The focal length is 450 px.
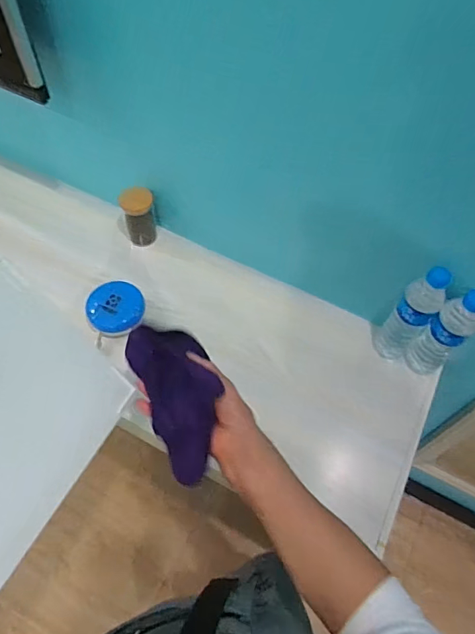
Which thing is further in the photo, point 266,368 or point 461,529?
point 461,529

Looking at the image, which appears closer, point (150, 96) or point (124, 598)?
point (150, 96)

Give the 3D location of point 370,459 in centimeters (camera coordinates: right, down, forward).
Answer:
(21.7, 23.3, 72.4)

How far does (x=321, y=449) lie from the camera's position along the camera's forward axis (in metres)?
0.754

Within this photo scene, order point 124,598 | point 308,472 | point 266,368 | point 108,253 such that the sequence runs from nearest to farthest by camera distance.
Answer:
point 308,472 < point 266,368 < point 108,253 < point 124,598

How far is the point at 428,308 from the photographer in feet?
2.246

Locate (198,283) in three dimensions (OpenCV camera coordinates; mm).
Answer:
(-78, -67, 898)

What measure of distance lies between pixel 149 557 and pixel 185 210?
97.4cm

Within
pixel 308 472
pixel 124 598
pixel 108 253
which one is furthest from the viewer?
pixel 124 598

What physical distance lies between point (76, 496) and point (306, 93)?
1213mm

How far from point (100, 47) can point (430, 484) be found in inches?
54.10

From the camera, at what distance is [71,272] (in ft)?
2.872

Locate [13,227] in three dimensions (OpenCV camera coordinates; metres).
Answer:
(-0.469, -0.188, 0.951)

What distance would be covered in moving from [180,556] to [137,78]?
1.202 metres

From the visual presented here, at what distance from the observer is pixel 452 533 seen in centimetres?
127.1

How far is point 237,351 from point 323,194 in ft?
1.141

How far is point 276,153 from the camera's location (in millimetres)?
892

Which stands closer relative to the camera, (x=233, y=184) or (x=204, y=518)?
(x=233, y=184)

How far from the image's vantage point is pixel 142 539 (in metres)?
1.291

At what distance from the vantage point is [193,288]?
891 mm

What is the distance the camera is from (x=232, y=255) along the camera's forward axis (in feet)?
3.107

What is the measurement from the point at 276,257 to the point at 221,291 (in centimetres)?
13.8

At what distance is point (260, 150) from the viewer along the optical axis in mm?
900
